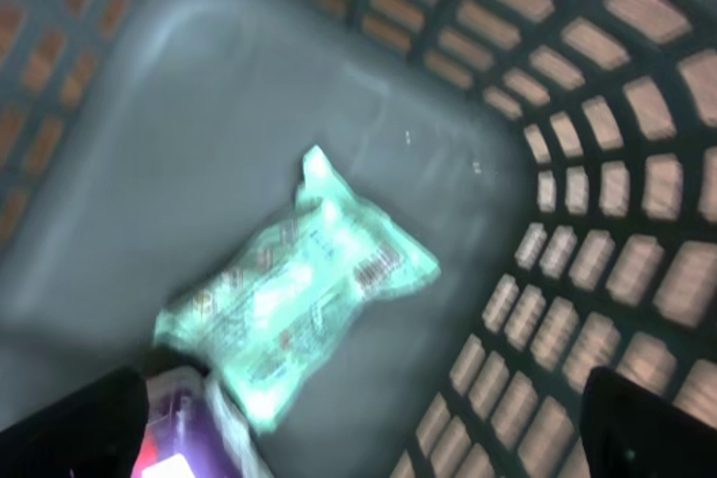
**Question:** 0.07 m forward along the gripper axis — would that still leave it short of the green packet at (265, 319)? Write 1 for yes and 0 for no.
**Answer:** 1

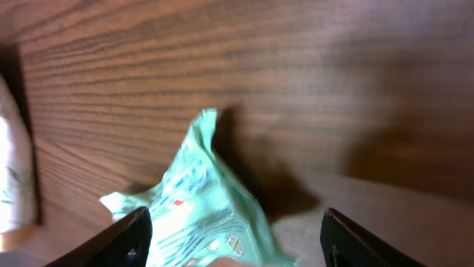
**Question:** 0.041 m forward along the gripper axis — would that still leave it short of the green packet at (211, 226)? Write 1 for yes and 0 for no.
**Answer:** 0

